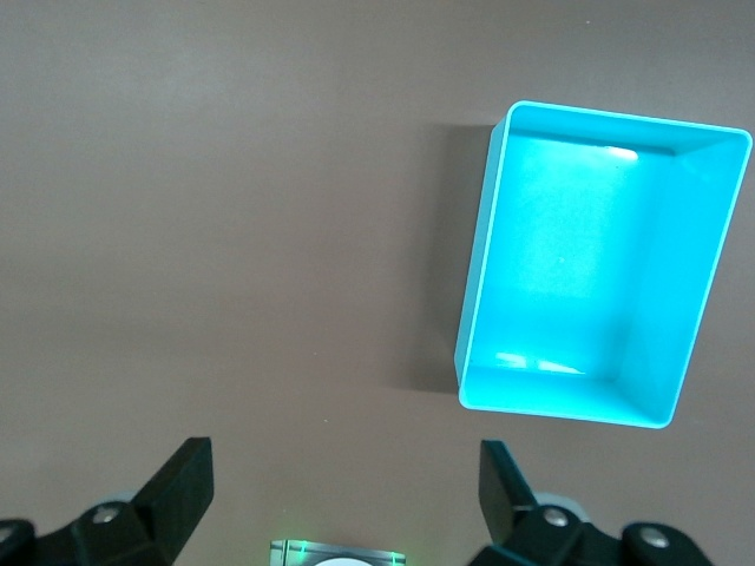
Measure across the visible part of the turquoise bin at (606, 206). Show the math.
Actual span: about 31.1 cm
Edge pixels: (575, 417), (625, 115)
Apparent span = sqrt((625 - 575)^2 + (417 - 115)^2) = 306 px
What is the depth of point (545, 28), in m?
0.51
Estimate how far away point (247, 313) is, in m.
0.58
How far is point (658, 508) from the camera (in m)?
0.64
